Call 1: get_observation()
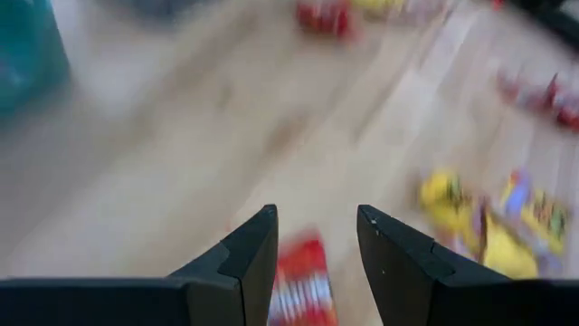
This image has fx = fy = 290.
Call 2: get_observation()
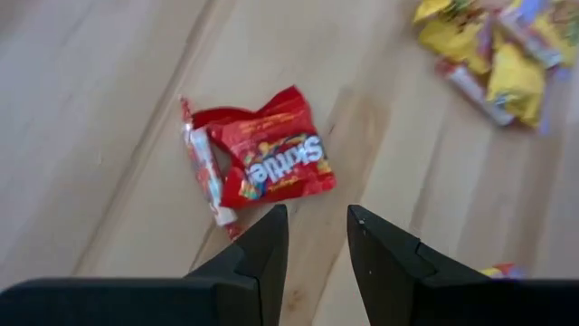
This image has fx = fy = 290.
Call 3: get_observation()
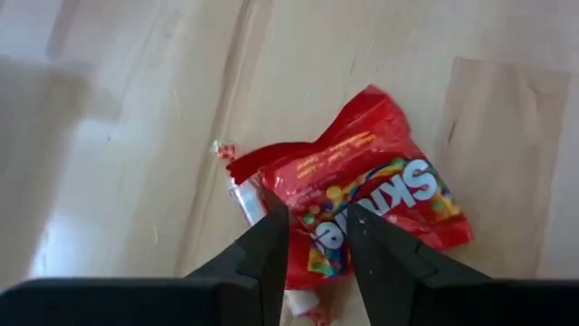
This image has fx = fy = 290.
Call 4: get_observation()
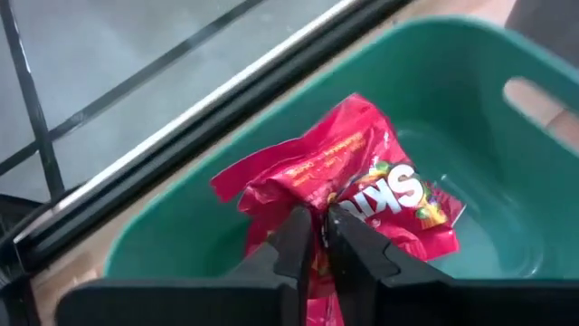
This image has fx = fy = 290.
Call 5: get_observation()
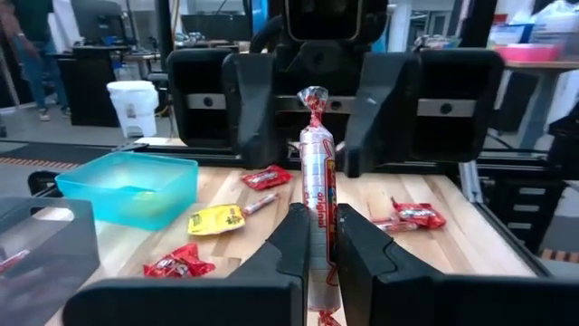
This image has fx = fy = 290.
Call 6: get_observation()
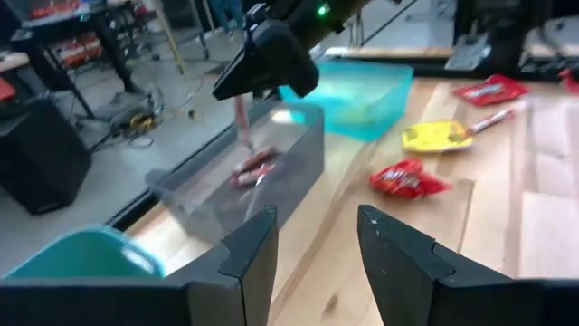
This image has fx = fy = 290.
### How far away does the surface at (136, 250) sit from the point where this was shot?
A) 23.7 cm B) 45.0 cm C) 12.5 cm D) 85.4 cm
A

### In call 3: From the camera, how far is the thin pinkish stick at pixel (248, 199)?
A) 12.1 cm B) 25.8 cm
A

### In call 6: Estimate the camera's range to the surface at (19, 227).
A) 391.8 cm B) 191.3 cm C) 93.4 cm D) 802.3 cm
B

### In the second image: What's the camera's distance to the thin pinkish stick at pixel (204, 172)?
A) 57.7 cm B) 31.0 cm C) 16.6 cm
C

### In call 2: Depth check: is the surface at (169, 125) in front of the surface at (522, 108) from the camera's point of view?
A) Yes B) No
A

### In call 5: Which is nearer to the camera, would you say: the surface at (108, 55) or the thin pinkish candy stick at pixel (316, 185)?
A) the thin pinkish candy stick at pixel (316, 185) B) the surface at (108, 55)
A

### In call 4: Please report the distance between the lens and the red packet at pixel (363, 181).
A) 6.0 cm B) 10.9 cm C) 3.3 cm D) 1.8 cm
B

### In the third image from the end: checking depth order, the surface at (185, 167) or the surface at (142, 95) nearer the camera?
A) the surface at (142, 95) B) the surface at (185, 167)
B

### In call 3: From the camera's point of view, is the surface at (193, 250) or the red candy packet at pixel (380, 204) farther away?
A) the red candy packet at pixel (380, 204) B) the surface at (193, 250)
B

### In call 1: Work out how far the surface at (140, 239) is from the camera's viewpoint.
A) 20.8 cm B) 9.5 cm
A

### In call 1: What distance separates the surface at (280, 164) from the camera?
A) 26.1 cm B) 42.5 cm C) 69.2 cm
A

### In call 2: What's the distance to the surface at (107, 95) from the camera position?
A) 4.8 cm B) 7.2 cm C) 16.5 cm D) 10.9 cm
C

